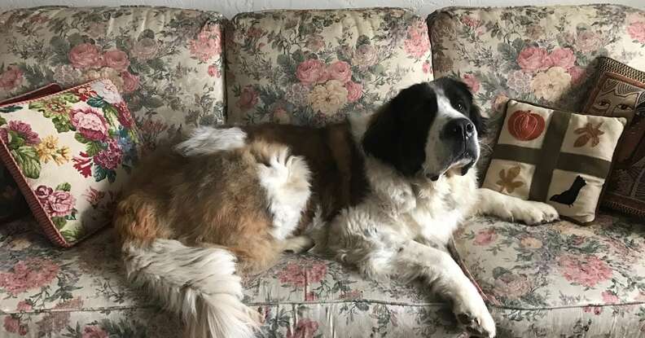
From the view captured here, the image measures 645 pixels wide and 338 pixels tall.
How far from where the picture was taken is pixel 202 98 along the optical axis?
2.20 meters

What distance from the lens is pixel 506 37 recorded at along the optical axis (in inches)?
88.3

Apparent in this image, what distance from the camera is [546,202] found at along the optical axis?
2029mm

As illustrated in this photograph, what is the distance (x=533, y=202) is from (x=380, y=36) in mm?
932

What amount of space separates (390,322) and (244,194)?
2.10 feet

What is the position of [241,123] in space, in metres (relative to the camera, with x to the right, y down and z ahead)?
(-0.36, -0.20, 2.25)

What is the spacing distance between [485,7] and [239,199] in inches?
58.3

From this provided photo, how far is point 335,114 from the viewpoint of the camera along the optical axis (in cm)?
219

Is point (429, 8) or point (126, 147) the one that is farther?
point (429, 8)

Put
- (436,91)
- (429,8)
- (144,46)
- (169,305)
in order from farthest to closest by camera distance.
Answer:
1. (429,8)
2. (144,46)
3. (436,91)
4. (169,305)

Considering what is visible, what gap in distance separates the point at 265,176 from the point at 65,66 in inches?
41.3

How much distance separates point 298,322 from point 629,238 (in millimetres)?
1221

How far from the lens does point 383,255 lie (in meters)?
1.70

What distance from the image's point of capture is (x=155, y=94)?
2180 mm

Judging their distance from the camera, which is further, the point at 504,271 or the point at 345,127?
the point at 345,127

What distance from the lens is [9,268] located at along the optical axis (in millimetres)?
1599

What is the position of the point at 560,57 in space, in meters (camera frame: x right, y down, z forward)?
(1.04, -0.49, 2.22)

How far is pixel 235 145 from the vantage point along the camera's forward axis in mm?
1876

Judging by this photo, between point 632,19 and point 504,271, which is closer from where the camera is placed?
point 504,271

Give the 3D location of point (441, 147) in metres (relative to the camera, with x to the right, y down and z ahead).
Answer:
(0.39, -0.07, 1.66)

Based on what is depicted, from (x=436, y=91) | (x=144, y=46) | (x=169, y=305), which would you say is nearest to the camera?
(x=169, y=305)

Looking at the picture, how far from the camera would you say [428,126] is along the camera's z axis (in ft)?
5.59

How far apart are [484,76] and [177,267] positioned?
151 cm
